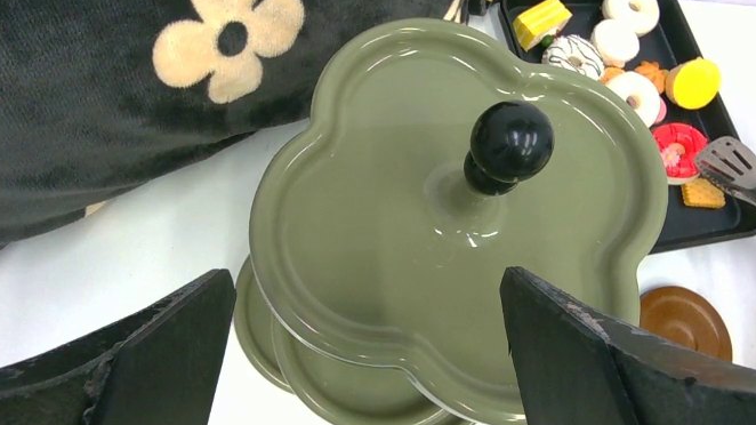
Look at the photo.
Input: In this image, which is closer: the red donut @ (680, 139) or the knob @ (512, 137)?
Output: knob
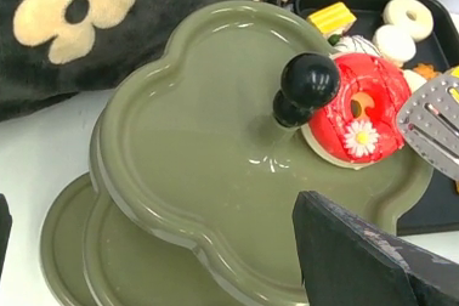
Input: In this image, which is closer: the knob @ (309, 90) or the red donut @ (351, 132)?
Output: knob
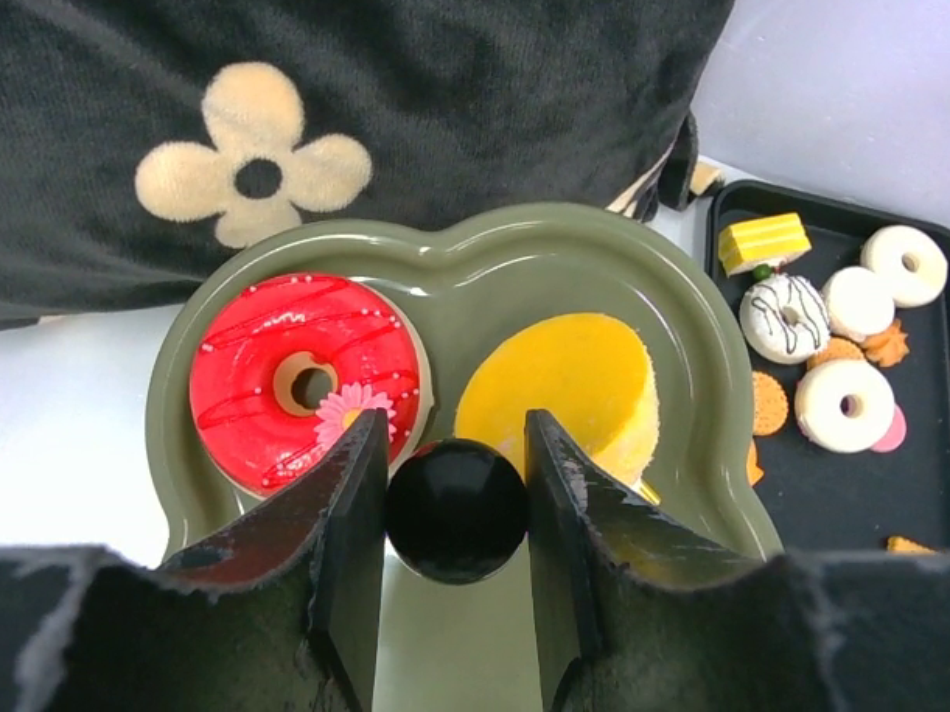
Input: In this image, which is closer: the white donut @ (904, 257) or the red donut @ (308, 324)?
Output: red donut
